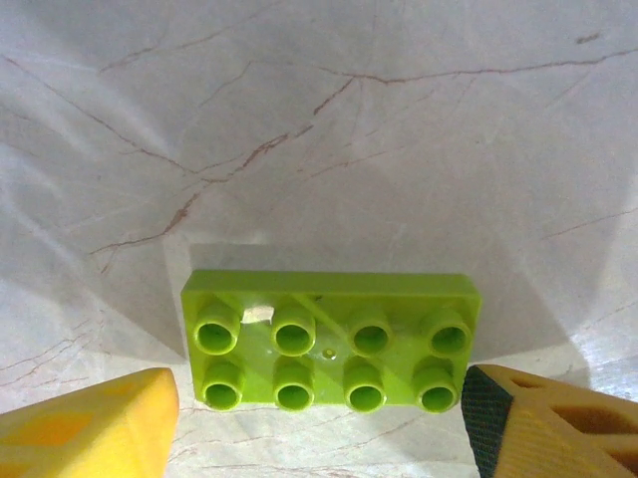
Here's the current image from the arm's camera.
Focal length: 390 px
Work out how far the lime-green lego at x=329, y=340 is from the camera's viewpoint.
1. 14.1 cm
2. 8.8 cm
2
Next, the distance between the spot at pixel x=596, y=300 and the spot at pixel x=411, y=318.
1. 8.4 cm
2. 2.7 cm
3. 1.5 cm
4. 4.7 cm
4
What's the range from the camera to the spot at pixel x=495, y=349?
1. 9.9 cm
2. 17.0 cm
1
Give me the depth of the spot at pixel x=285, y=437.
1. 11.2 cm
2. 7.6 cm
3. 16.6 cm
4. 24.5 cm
1
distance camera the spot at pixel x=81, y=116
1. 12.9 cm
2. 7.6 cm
2
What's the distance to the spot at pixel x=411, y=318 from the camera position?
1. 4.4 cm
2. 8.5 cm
2
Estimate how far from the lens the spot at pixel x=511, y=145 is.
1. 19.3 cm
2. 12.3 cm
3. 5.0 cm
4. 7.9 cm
4
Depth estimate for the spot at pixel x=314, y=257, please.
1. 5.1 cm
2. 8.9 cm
2
